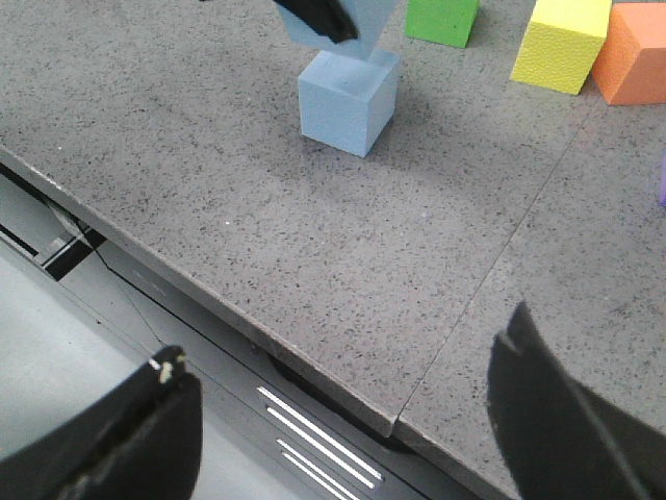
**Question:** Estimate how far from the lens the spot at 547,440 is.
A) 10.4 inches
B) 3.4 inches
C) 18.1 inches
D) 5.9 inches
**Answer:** B) 3.4 inches

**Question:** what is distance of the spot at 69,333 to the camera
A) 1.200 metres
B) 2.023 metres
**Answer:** A) 1.200 metres

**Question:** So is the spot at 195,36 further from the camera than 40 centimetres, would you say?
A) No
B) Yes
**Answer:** B) Yes

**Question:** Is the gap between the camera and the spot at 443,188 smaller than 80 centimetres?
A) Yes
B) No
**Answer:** A) Yes

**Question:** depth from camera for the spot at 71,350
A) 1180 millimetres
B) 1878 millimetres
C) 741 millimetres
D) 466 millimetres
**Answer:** A) 1180 millimetres

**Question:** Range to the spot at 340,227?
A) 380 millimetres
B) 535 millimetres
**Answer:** A) 380 millimetres

